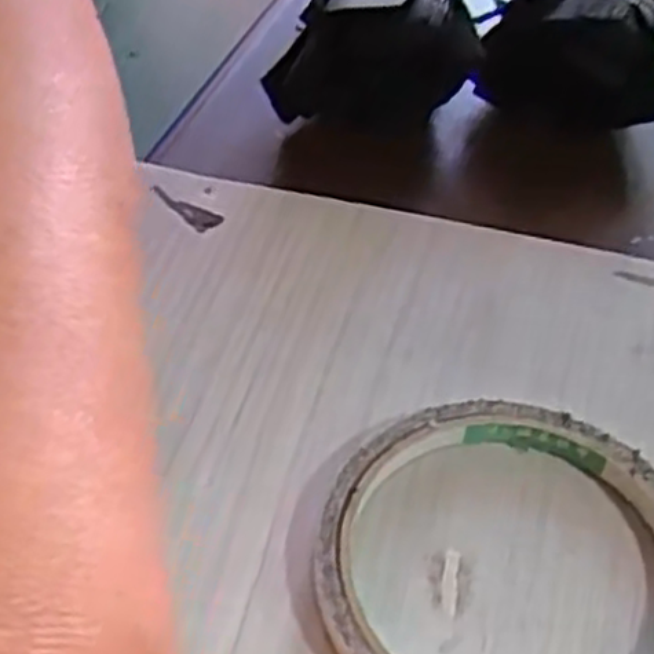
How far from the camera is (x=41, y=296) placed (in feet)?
0.678

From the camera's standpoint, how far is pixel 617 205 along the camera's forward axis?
348mm

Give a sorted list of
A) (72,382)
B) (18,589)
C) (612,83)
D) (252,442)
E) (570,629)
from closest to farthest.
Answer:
1. (18,589)
2. (72,382)
3. (570,629)
4. (252,442)
5. (612,83)

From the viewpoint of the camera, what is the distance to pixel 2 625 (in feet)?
0.545

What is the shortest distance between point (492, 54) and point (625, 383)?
127 millimetres

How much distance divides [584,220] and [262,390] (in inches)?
5.98

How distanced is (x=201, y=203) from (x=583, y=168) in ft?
0.450

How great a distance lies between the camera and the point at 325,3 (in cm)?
31.7

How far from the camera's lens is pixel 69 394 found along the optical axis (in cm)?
19.7

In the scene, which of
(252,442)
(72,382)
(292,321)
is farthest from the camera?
(292,321)

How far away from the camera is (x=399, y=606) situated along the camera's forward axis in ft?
0.739

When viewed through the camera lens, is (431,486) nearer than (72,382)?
No

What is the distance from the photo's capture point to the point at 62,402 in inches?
7.66

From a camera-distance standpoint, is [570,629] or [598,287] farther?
[598,287]

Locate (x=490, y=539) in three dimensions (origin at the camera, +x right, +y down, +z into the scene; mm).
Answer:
(39, 51, 240)

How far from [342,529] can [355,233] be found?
109 mm

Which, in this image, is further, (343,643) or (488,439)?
(488,439)

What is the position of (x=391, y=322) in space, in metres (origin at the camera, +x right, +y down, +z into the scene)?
(0.018, -0.001, 0.280)

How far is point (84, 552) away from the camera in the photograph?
0.591ft

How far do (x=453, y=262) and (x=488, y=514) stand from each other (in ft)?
0.284

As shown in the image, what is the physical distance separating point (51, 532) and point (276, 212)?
0.502 ft

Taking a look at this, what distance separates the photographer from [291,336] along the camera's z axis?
0.903 feet

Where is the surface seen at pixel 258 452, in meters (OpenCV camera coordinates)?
(-0.017, 0.031, 0.250)
